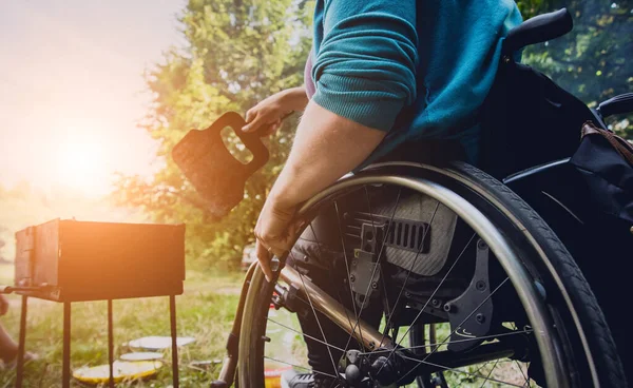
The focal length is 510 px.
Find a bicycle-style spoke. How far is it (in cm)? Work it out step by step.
Location: (456, 341)
Edge pixels: (361, 353), (532, 330)
Span in the image = √((532 - 361)² + (353 - 330)²) = 173 px
True span ≈ 26.0 cm
Depth = focal length × true span / span in the image = 510 × 26.0 / 173 = 76.6 cm
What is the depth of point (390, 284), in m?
0.856
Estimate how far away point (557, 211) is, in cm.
77.4
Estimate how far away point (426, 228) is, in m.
0.776
